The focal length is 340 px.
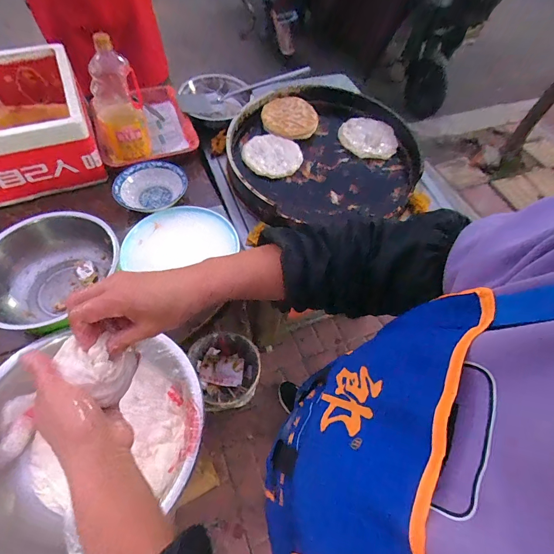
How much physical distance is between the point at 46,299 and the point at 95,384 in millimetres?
532

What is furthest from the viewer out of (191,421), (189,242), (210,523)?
(210,523)

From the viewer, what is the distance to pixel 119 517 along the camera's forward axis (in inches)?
10.19

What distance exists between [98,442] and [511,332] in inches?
12.43

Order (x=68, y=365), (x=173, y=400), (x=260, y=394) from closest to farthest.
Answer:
(x=68, y=365) → (x=173, y=400) → (x=260, y=394)

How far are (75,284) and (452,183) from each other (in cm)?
235.9

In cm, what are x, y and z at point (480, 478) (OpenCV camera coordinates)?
(11.4, 11.3, 19.2)

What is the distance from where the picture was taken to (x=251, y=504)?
3.866 feet

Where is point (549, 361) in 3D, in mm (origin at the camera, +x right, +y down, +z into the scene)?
(156, 48, 195)

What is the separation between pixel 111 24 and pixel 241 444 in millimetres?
1677

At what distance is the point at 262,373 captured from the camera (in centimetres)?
137.9

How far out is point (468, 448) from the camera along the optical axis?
204 millimetres

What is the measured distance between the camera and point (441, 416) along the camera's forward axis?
0.217 metres

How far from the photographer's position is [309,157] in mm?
1019

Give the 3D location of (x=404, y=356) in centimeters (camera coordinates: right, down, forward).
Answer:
(10.2, 6.4, 27.3)

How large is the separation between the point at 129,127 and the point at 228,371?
2.677 feet

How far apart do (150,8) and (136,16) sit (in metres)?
0.079

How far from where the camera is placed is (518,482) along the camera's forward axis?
17.4cm

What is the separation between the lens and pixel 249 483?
3.958 feet

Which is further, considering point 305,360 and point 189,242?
point 305,360

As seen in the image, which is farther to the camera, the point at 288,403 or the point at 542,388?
the point at 288,403

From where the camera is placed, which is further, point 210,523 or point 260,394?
point 260,394

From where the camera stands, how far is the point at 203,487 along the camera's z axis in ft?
3.791
